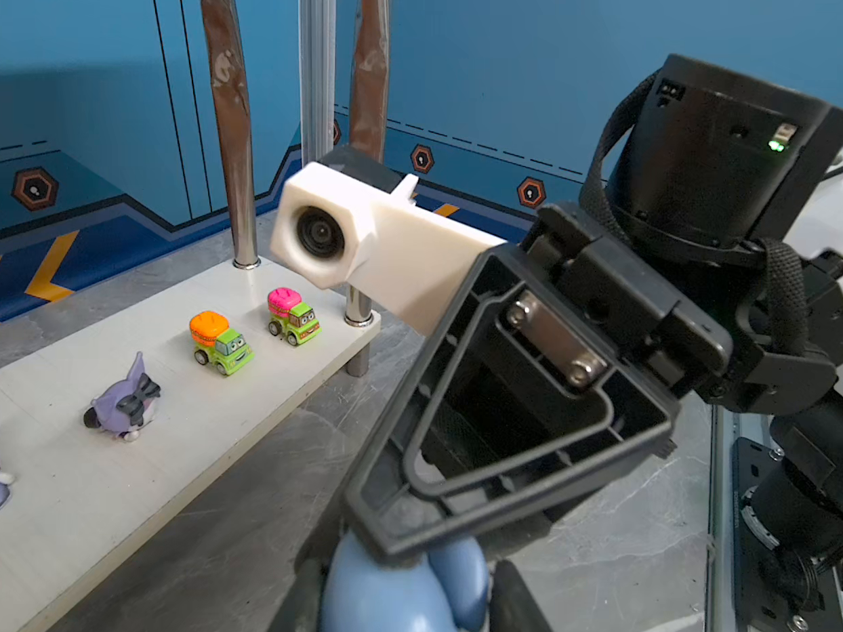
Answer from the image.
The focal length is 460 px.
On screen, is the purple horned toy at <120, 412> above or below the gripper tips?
above
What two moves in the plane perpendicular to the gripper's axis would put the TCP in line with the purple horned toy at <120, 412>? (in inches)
7.6 inches to the left, 3.8 inches down
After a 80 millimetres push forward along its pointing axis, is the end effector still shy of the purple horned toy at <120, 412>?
yes
